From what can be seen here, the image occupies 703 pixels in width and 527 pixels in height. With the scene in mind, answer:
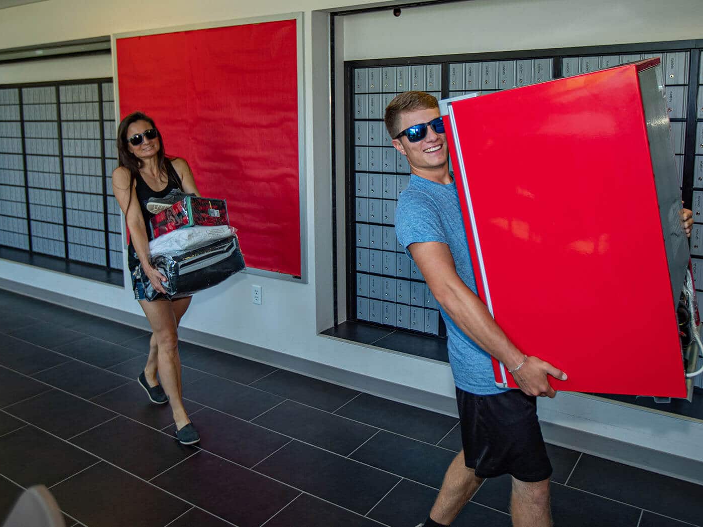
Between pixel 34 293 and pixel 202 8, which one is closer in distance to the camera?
pixel 202 8

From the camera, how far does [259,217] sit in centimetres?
397

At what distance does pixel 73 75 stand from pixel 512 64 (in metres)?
4.04

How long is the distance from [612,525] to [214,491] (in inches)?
61.2

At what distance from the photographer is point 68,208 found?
585 cm

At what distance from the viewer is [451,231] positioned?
1690 mm

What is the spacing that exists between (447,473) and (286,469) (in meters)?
1.00

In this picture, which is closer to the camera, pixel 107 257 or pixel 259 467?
pixel 259 467

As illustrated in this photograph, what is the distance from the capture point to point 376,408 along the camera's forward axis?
3369mm

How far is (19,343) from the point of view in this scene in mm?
4487

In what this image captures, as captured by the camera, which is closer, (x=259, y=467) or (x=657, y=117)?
(x=657, y=117)

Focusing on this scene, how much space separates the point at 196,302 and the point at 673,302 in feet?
11.4

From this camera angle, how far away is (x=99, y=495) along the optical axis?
2.61 meters

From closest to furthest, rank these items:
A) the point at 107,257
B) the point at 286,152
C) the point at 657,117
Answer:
the point at 657,117 < the point at 286,152 < the point at 107,257

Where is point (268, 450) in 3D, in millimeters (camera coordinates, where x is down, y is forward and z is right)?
(861, 2948, -381)

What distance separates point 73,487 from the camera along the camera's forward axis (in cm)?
267

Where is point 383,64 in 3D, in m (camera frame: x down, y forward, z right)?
(-1.12, 3.59, 0.18)

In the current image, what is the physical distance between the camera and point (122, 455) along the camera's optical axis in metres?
2.91

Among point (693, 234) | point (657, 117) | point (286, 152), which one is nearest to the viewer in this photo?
point (657, 117)

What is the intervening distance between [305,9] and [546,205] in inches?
102

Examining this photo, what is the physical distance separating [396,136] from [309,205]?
79.2 inches

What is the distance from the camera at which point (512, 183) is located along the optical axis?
4.76 ft

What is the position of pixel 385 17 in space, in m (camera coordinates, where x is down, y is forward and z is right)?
(-1.38, 3.56, 0.19)
